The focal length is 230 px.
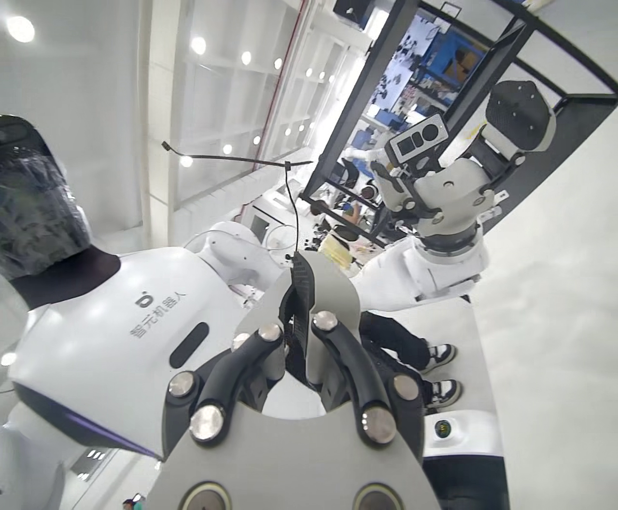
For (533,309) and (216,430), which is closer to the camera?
(216,430)

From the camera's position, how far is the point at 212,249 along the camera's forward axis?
1.470 ft

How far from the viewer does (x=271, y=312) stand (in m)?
0.094

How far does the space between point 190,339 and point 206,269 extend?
11.6 cm

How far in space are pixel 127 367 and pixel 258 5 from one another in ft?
17.139

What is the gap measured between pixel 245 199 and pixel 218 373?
5.287 meters

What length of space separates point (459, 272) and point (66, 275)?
0.529 m

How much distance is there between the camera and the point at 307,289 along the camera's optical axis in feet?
0.341

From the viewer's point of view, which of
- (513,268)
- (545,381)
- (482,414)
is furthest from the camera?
(482,414)

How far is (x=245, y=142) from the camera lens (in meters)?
4.981

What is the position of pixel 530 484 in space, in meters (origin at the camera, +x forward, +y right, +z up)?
(0.201, 0.236, -0.237)

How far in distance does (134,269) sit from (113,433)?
0.663 feet

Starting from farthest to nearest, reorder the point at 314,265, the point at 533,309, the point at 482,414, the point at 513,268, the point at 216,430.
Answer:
the point at 482,414
the point at 513,268
the point at 533,309
the point at 314,265
the point at 216,430

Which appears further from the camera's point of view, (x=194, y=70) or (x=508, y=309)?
(x=194, y=70)

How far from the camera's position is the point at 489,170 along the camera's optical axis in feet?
0.626

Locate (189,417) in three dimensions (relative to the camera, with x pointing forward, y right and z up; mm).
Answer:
(60, -30, -43)

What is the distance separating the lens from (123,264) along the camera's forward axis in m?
0.342

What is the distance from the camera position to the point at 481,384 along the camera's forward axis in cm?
88.9

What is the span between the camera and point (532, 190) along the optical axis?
0.423 metres

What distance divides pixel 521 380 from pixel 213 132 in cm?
486.5

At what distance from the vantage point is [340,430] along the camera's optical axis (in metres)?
0.055

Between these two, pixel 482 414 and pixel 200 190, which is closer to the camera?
pixel 482 414

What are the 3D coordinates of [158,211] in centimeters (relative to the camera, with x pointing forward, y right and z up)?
(362.2, -227.9, 65.9)
